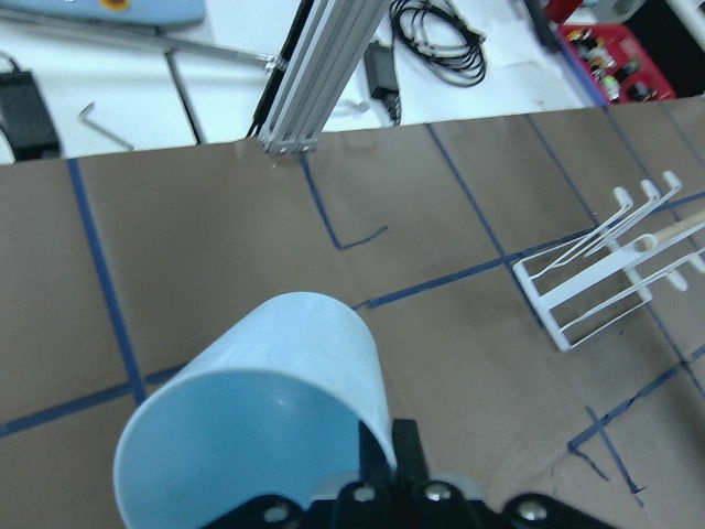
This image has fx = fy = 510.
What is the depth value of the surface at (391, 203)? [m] 0.716
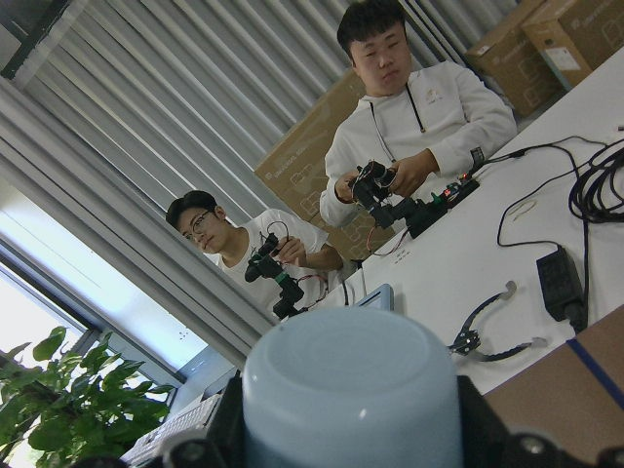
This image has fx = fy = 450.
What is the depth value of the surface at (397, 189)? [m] 1.236
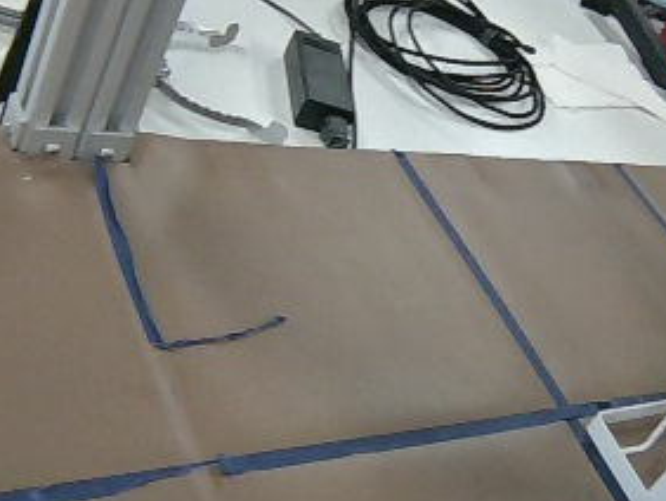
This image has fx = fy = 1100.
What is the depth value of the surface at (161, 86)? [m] 0.860
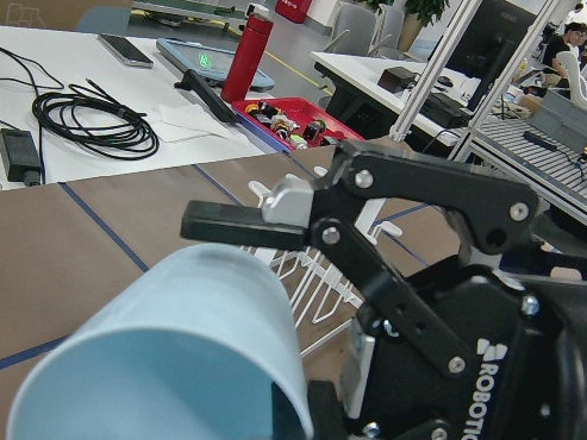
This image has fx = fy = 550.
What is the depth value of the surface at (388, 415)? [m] 0.179
